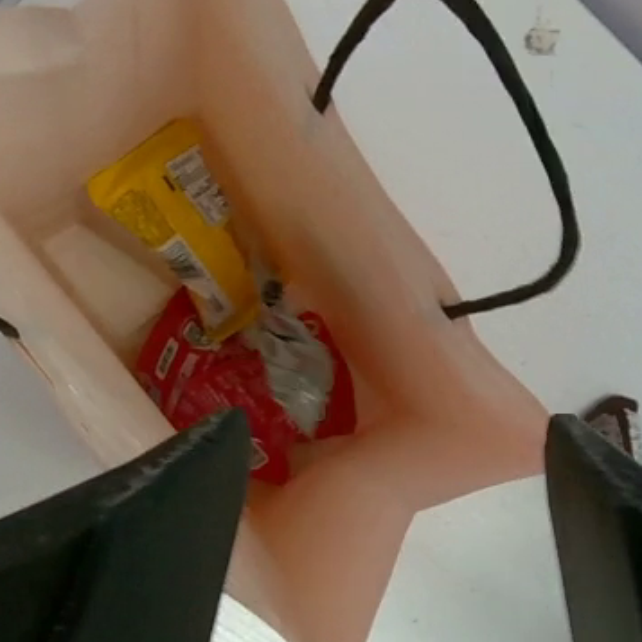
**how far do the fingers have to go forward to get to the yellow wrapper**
about 21.3 centimetres

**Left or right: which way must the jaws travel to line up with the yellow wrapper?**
left

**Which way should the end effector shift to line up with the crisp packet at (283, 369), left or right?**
left

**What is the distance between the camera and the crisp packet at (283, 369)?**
about 44.1 centimetres

